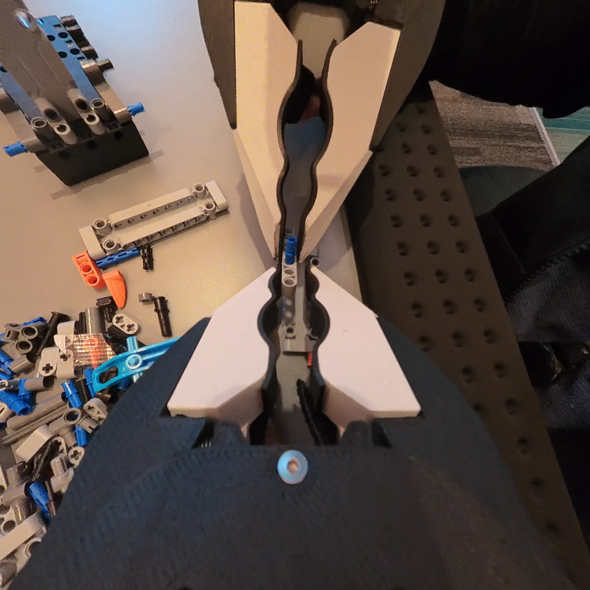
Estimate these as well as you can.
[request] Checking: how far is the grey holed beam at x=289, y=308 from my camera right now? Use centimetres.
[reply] The grey holed beam at x=289, y=308 lies at roughly 15.2 centimetres from the camera.
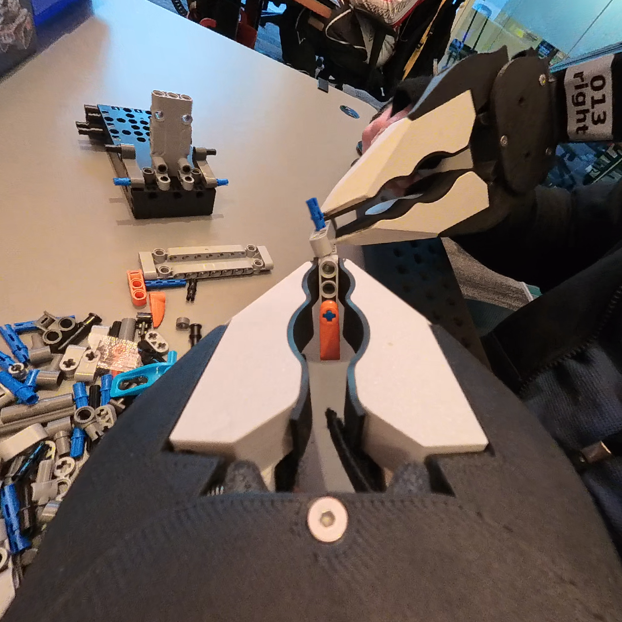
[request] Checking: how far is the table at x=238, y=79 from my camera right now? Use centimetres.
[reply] The table at x=238, y=79 lies at roughly 42.7 centimetres from the camera.
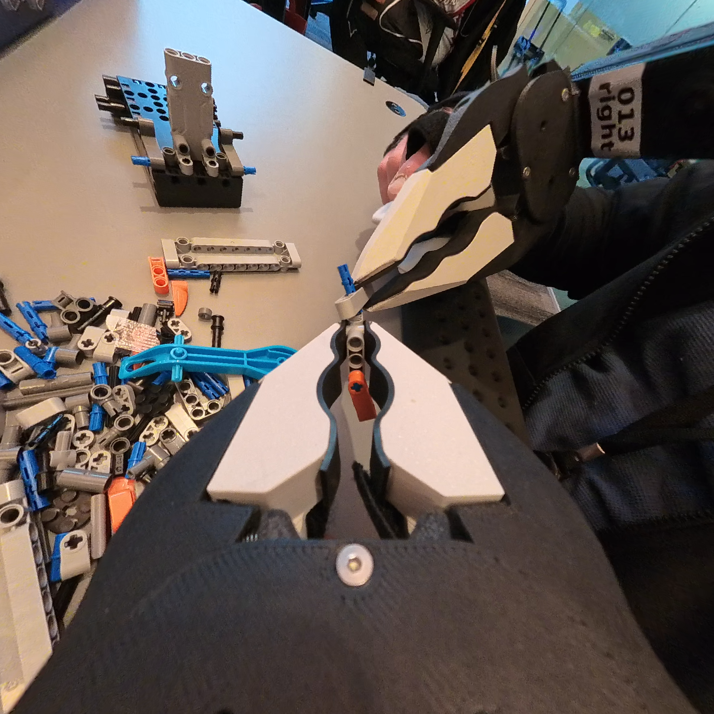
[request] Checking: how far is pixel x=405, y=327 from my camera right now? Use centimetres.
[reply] Pixel x=405, y=327 lies at roughly 23.9 centimetres from the camera.
